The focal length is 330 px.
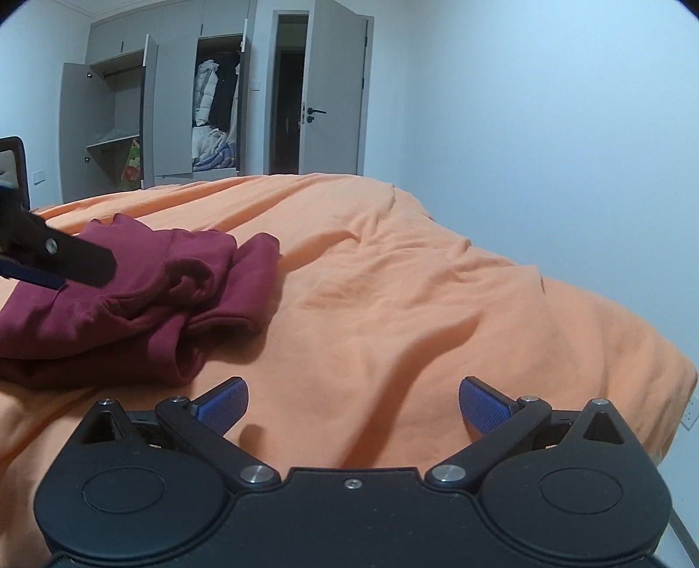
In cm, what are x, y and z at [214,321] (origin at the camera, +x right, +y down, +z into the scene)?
(-9.2, 1.4, 20.3)

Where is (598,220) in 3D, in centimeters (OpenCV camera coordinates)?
(98.7, -31.8, 100.7)

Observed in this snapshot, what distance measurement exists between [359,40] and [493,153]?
71.57 inches

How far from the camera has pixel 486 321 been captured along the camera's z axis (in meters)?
0.22

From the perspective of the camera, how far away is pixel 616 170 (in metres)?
0.86

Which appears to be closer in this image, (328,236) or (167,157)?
(328,236)

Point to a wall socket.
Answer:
[690, 415]

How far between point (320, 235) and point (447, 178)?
6.722ft

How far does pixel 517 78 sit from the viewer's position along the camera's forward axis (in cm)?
125.7

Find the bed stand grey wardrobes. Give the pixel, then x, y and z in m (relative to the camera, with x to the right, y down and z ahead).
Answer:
[174, 109], at (-1.610, -1.725, 2.257)

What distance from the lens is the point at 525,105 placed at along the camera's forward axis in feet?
4.15

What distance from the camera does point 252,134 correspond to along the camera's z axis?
101.14 inches

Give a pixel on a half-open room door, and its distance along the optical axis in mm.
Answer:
(336, 96), 2303 mm

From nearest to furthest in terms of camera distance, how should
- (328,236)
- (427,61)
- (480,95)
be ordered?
(328,236) < (480,95) < (427,61)

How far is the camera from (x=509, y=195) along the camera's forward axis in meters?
1.55

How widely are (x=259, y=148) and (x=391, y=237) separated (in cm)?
270.4

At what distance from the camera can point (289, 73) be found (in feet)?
9.04

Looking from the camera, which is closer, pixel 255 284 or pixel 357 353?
pixel 357 353

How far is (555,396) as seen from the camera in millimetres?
162

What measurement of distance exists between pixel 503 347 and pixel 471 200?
1949 mm
